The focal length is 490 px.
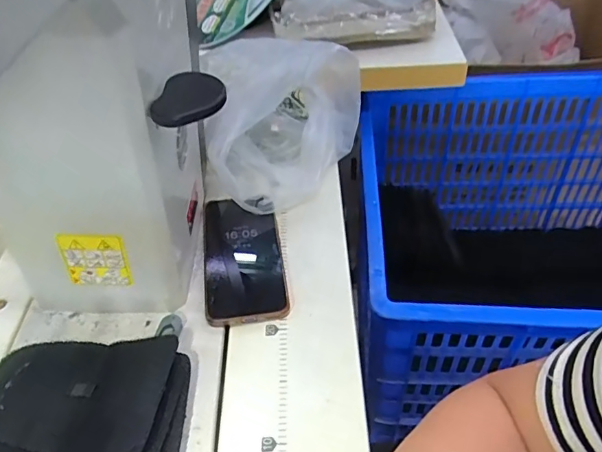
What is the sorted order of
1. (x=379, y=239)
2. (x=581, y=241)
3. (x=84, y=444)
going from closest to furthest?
(x=84, y=444)
(x=379, y=239)
(x=581, y=241)

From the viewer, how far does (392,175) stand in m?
0.926

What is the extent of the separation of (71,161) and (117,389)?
0.178 m

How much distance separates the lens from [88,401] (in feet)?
1.215

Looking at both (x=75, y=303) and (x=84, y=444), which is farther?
(x=75, y=303)

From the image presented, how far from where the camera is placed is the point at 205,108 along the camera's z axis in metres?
0.318

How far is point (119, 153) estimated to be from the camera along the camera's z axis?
12.34 inches

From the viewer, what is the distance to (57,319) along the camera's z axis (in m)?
0.433

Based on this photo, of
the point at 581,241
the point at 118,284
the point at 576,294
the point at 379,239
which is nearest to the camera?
the point at 118,284

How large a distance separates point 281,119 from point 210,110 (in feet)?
0.935

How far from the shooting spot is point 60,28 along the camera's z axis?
0.247m

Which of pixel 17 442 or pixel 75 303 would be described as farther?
pixel 75 303

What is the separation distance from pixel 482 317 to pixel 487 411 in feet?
0.665

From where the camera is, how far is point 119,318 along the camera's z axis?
17.13 inches

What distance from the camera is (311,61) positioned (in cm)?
55.9

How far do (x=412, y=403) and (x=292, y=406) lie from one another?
1.063 ft

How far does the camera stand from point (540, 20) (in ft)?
4.032

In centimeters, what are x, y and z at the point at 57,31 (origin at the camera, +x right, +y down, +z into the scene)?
(-12.4, -9.9, 24.9)

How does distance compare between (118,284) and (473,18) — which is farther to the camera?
(473,18)

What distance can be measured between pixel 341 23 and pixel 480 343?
0.455 meters

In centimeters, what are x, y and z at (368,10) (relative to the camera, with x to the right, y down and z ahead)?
(9.2, -29.5, 67.1)

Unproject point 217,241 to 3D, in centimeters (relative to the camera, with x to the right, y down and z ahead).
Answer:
(-8.6, 1.6, 50.4)

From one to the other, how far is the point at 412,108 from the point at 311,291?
493 millimetres
